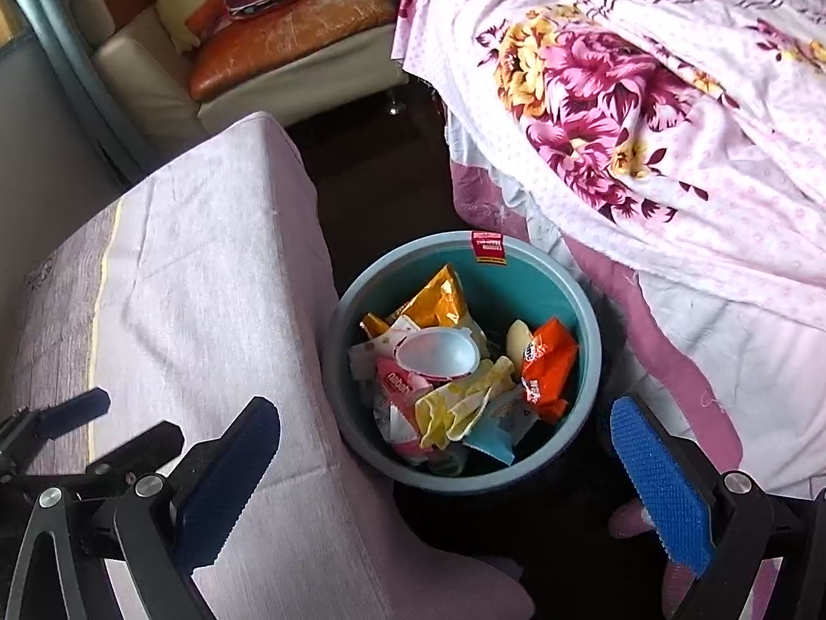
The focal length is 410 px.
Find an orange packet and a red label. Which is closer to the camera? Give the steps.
Orange packet: at (550, 359), depth ≈ 33.6 cm
Red label: at (487, 245), depth ≈ 38.5 cm
Compare the depths: 33.6 < 38.5
Closer to the camera: orange packet
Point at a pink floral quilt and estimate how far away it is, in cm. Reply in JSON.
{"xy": [708, 116], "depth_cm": 25.1}
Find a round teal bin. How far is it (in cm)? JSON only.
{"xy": [531, 290], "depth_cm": 39.8}
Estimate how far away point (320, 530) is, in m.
0.213
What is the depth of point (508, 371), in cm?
36.1
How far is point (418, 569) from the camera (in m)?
0.256
